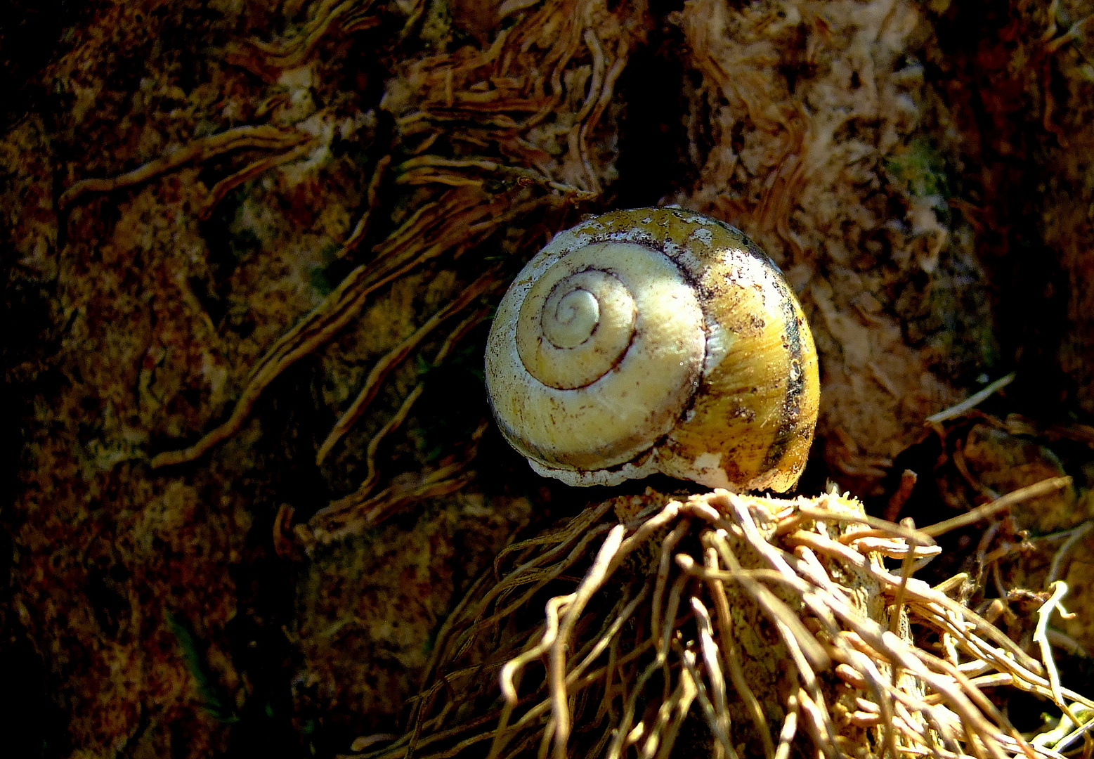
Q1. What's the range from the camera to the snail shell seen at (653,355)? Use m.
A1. about 0.072 m

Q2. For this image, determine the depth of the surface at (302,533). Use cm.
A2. about 8.9 cm

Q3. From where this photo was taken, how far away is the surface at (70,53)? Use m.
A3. about 0.089 m

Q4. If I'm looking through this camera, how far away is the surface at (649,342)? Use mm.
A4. about 72 mm

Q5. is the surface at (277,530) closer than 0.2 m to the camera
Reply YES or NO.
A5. YES

